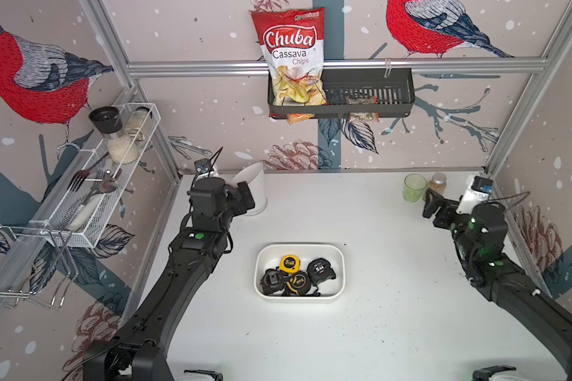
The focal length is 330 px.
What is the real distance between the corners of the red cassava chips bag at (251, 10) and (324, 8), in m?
0.191
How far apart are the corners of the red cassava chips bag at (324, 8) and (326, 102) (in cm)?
22.8
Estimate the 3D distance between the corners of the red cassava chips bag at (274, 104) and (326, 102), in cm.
13.9
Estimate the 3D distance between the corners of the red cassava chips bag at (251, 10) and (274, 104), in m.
0.245
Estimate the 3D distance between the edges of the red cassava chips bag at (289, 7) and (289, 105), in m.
0.237
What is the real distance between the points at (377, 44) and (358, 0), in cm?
13.0
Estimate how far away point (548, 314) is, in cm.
50.1
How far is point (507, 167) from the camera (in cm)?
119.4
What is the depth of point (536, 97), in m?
1.014
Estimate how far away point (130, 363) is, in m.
0.444
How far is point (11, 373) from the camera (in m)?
0.607
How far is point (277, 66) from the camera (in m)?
0.854
